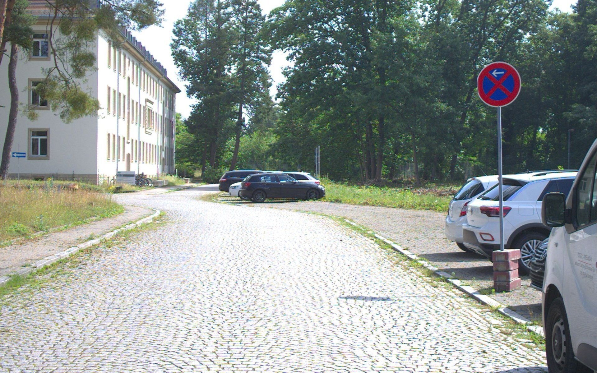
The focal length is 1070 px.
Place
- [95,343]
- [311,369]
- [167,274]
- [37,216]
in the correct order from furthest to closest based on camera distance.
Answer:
[37,216]
[167,274]
[95,343]
[311,369]

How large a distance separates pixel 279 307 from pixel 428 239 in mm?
12781

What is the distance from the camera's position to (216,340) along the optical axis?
9495 mm

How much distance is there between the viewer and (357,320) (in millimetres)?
11099

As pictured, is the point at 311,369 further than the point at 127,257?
No

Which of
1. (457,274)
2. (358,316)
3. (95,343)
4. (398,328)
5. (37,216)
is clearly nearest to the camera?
(95,343)

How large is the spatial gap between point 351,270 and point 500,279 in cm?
229

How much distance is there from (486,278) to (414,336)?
19.8ft

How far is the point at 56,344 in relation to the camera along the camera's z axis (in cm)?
937

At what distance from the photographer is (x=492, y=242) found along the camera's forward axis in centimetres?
1598

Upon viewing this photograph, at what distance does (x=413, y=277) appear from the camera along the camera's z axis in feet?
52.7

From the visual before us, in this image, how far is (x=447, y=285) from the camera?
50.1 ft

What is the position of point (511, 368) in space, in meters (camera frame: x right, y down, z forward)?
(1.76, 1.51, 8.72)

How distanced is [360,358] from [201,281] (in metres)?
5.91

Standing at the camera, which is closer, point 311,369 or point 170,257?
point 311,369

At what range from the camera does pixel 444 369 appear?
8435 mm

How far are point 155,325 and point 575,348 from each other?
4482mm

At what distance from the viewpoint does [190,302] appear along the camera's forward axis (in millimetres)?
12155

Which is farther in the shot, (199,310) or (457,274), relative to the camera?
(457,274)

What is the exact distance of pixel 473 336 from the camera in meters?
10.3

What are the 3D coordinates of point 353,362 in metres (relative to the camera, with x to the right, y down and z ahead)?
(0.46, 1.44, 8.61)

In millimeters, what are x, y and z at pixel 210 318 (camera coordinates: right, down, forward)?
(-882, 1379, 10889)

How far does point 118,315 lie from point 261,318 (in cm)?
151
